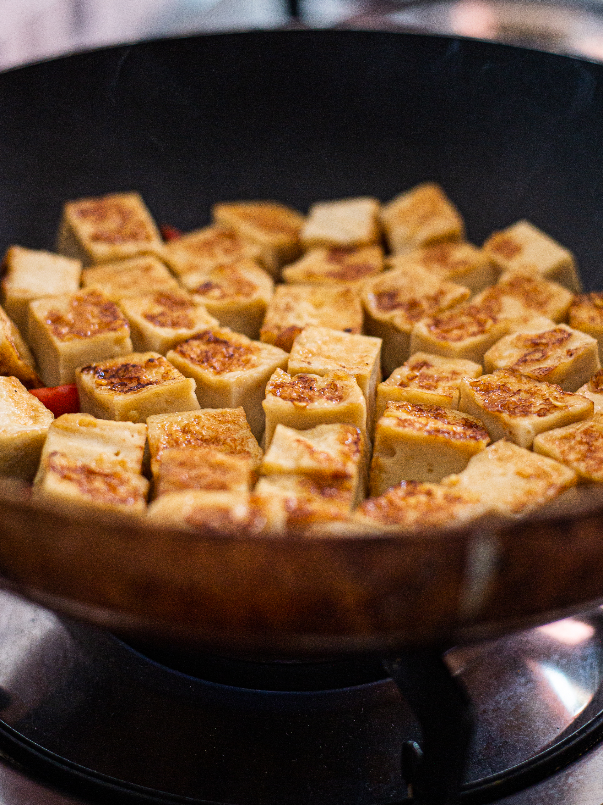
how far away is the red pepper slice at (59, 398) from the camera in this shot
(1) 8.6 inches
(2) 6.1 inches
(3) 12.1 inches
(4) 17.0 inches
3
how far away is the seared tofu cube at (419, 508) from the camera in this shot
(1) 6.2 inches
(2) 10.0 inches
2
how far away is the tofu cube at (521, 406) from the camera in this shot
(1) 23.6 inches
(2) 103.6 inches
(3) 11.3 inches
(4) 49.5 inches
3
how far away is the point at (278, 572) from the camera in this shot
(1) 3.3 inches
(2) 8.6 inches
(3) 5.3 inches
2
